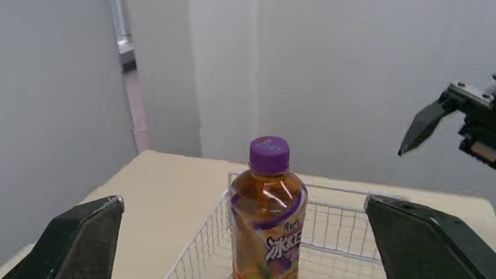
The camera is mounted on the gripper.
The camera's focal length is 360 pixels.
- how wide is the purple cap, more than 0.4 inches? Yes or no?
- yes
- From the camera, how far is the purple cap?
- around 9.2 inches
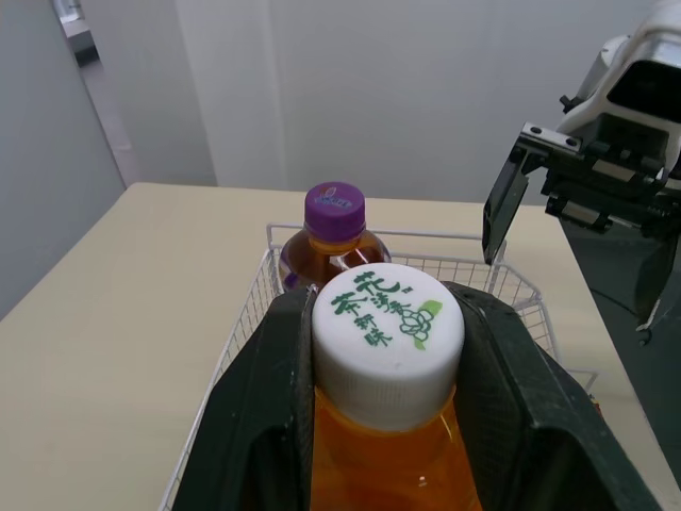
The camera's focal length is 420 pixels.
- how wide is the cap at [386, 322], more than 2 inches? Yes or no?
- no
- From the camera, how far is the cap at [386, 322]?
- around 3.2 inches
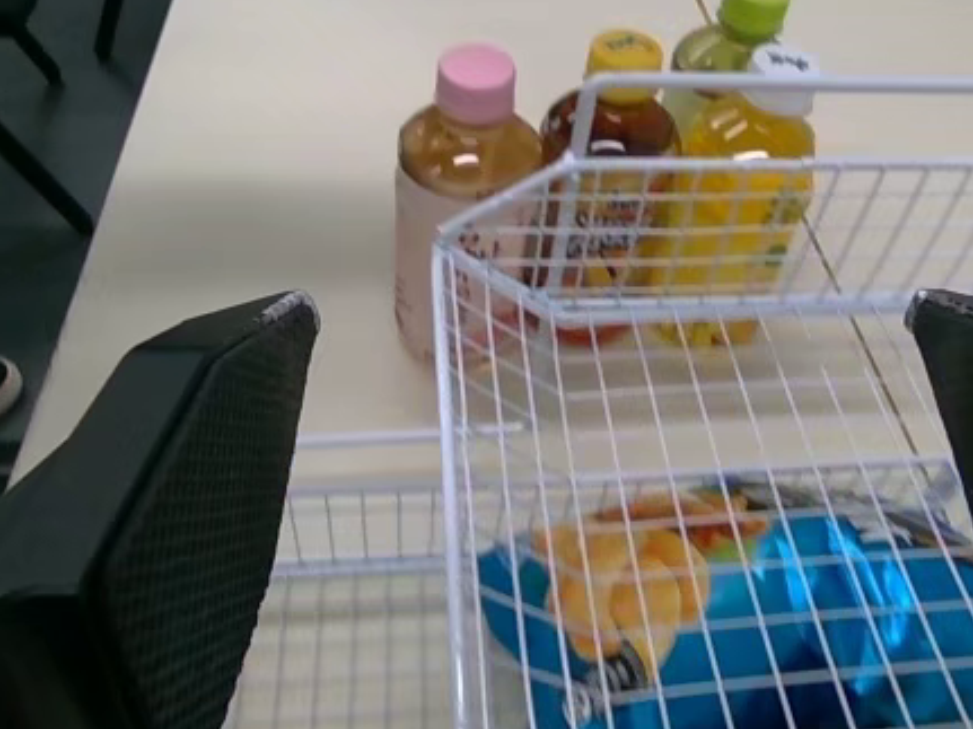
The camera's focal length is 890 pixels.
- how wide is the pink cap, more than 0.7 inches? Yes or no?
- yes
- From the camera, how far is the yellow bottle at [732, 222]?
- around 13.5 inches
